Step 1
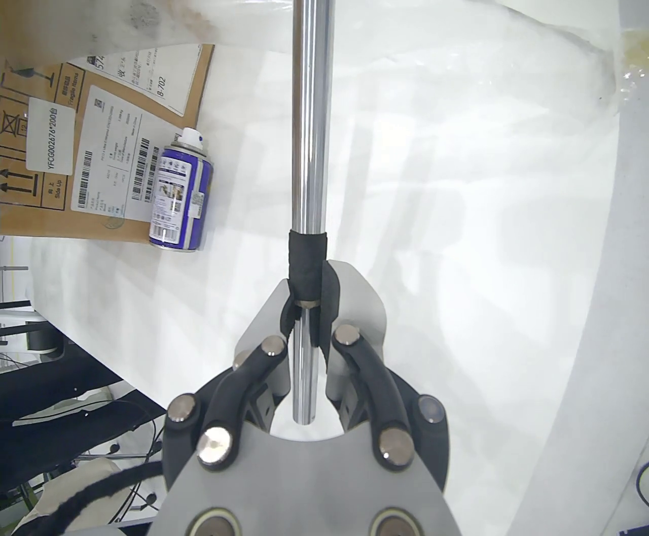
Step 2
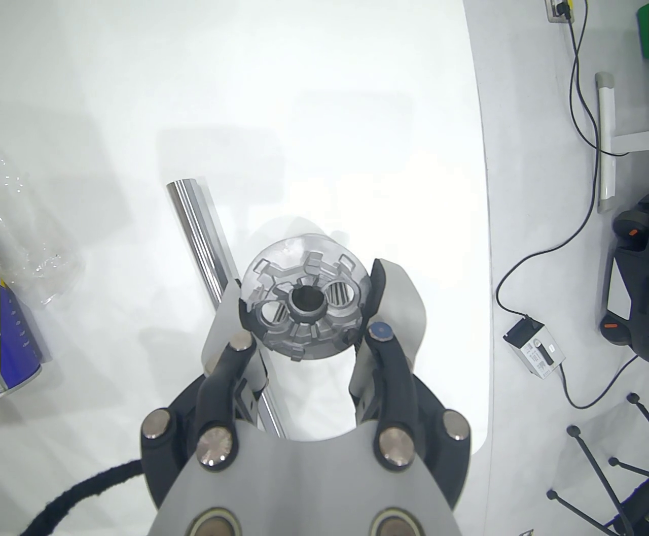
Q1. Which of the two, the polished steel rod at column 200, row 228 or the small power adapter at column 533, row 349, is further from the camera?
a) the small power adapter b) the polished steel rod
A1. a

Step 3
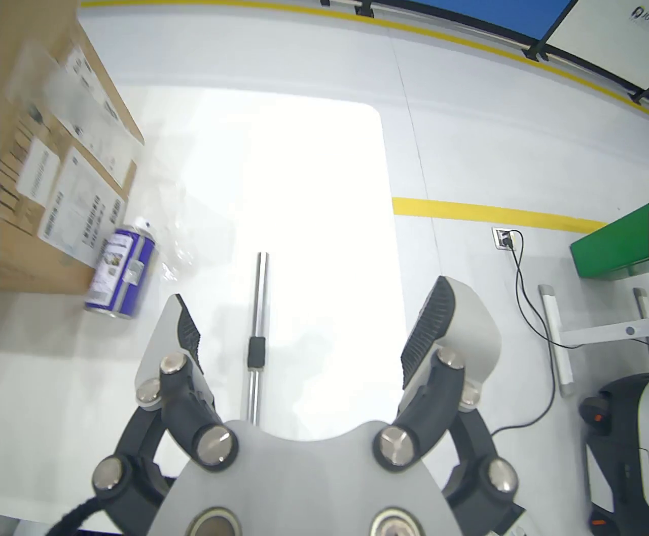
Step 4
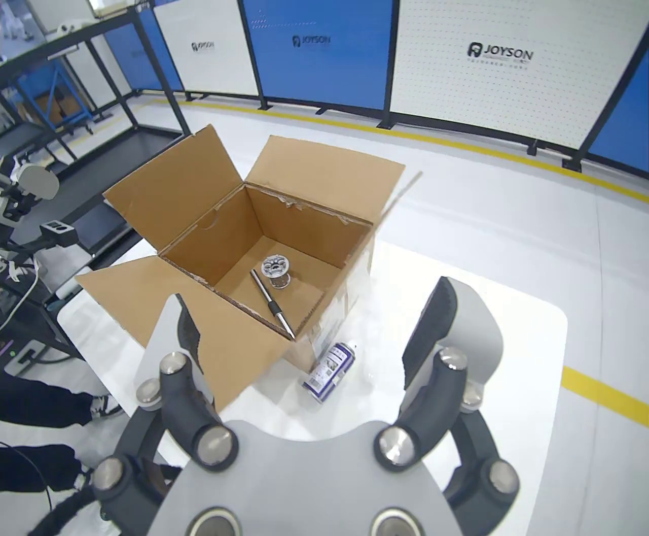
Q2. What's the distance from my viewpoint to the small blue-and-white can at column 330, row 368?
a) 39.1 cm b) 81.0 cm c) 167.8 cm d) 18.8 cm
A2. a

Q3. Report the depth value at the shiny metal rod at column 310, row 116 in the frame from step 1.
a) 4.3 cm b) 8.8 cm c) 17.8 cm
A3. b

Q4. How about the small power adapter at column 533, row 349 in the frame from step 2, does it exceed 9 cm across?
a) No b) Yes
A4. b

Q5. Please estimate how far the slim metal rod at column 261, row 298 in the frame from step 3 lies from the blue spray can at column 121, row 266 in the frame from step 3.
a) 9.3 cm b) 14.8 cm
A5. b

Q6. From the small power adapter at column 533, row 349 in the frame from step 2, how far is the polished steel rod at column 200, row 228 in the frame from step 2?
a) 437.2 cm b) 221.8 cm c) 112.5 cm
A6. c

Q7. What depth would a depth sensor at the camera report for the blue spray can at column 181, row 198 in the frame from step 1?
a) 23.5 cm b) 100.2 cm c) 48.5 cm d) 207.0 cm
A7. a

